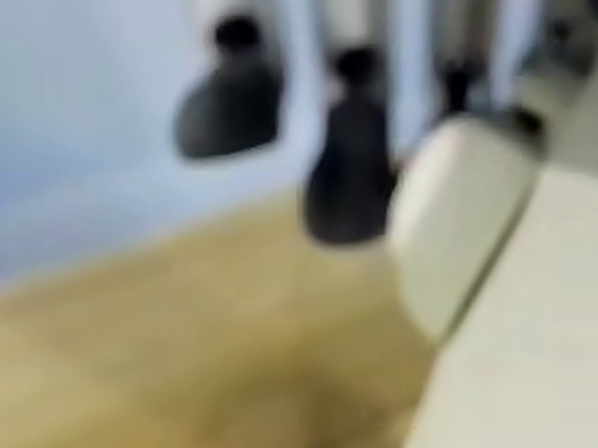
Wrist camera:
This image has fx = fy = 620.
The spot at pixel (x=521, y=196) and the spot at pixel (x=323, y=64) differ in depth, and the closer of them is the spot at pixel (x=521, y=196).
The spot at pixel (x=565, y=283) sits 8.8 cm from the camera.
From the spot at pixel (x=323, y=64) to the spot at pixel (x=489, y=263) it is 4.8 cm.
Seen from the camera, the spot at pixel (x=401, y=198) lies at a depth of 10.5 cm.
